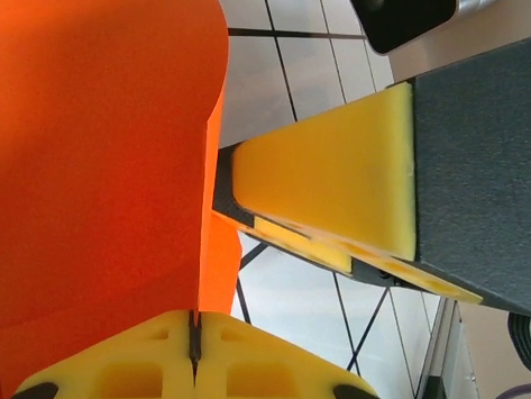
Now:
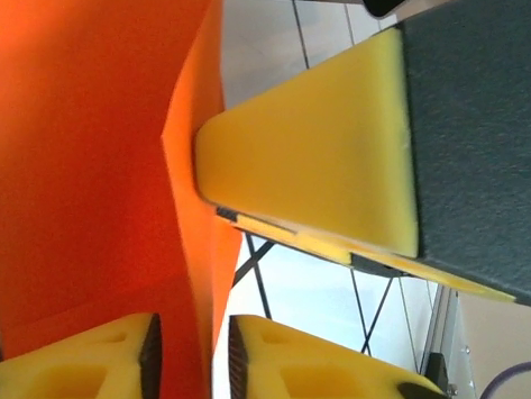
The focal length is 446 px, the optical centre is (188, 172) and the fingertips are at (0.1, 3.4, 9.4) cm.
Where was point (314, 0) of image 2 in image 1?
[297, 36]
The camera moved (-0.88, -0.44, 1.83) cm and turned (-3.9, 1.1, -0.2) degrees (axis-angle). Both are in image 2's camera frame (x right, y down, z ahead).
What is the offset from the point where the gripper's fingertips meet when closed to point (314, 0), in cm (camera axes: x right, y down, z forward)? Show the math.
In image 1: (297, 36)
Lens distortion: small
Corrected for the turn = (297, 36) rotated by (3.9, -1.1, 0.2) degrees = (291, 3)
Parallax in x = 291 - 314 = -23 px
Pixels from centre = 291 - 188 = 103 px
Depth = (focal length · move right - pixels from centre · move ahead) / parallax = (446 · (-0.88) - 103 · 1.83) / (-23) = (-392.48 - 188.49) / (-23) = -580.97 / (-23) = 25.3 cm
Right of the camera = (x - centre x) · depth / focal length = (314 - 188) · 25.3 / 446 = 7.1 cm
Down from the camera = (y - centre y) · depth / focal length = (0 - 172) · 25.3 / 446 = -9.8 cm
From the fingertips = (right, down, depth) - fingertips = (7.1, -9.8, 25.3) - (0.1, 3.4, 9.4) = (7.0, -13.2, 15.9) cm
Is that point where the fingertips would close? no
